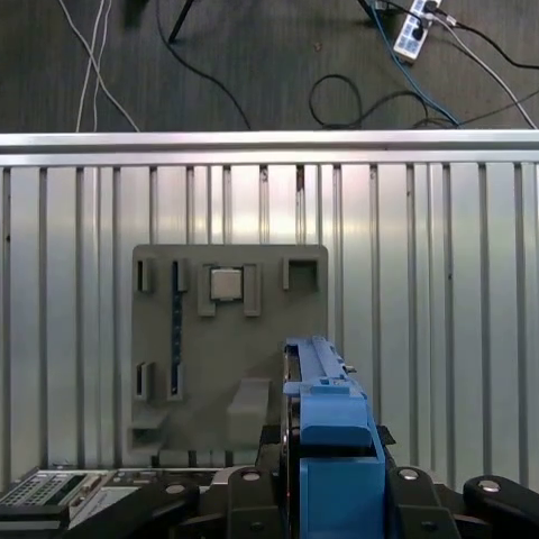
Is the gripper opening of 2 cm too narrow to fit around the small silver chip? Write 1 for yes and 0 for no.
1

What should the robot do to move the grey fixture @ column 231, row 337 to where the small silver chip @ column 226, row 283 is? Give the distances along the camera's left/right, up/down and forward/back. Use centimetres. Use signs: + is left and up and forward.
0.5, 5.7, -0.7

